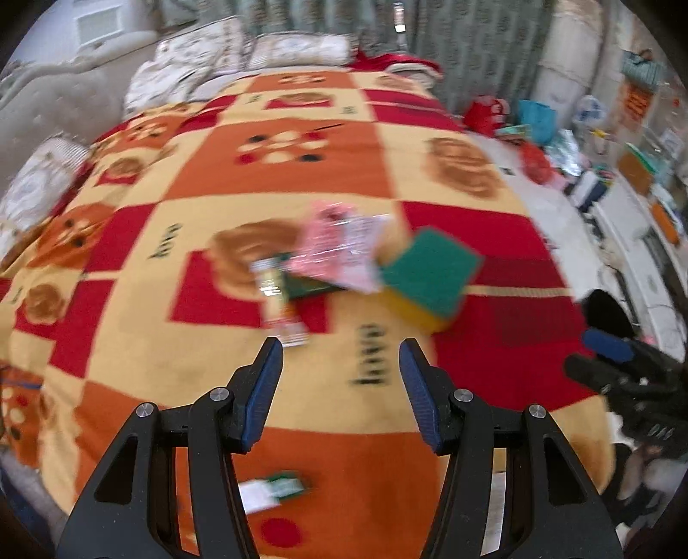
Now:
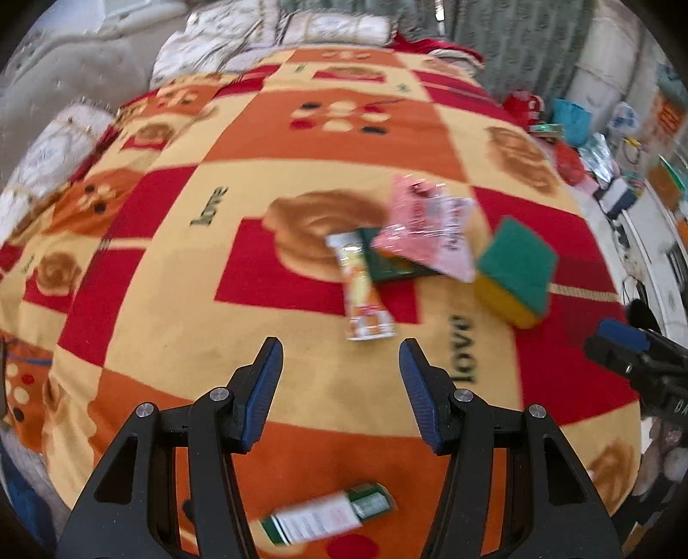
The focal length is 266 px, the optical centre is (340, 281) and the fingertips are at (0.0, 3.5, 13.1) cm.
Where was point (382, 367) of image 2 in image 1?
[297, 371]
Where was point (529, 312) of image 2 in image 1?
[432, 317]
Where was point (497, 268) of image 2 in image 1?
[402, 278]
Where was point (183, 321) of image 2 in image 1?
[144, 340]
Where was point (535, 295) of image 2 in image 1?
[442, 300]
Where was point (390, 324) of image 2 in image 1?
[302, 334]
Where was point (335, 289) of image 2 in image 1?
[256, 307]
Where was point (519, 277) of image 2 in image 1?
[425, 285]
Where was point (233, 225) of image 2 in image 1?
[183, 257]
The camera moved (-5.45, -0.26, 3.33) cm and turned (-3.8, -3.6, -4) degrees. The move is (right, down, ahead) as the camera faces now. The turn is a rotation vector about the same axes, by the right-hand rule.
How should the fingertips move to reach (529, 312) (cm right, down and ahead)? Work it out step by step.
In image 1: (432, 317)
Lens distortion: too large to triangulate
Estimated depth ≈ 15.6 cm
Right of the camera ≈ 13.6 cm
Down from the camera ≈ 2.3 cm
Offset = (right, down, depth) - fingertips = (13.6, 2.3, 15.6) - (0.0, 3.5, 13.1) = (13.6, -1.2, 2.5) cm
If I closed now, would that point be between the fingertips? no
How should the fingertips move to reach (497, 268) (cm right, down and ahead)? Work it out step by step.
In image 1: (402, 278)
Lens distortion: too large to triangulate
Estimated depth ≈ 17.0 cm
Right of the camera ≈ 11.4 cm
Down from the camera ≈ -0.9 cm
Offset = (right, down, depth) - fingertips = (11.4, -0.9, 17.0) - (0.0, 3.5, 13.1) = (11.4, -4.4, 3.9) cm
If I closed now, would that point be between the fingertips? no
